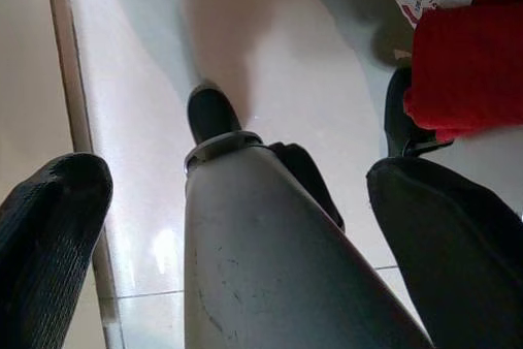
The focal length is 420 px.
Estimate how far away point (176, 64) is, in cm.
59.7
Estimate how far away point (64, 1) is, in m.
0.579
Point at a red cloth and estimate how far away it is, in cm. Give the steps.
Pixel: (475, 52)
Edge pixels: (469, 6), (469, 133)
Span in the image = 133 − 6 = 127 px
Real span ≈ 10.7 cm
Depth = focal length × real span / span in the image = 420 × 10.7 / 127 = 35.4 cm
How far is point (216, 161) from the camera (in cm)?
25.9
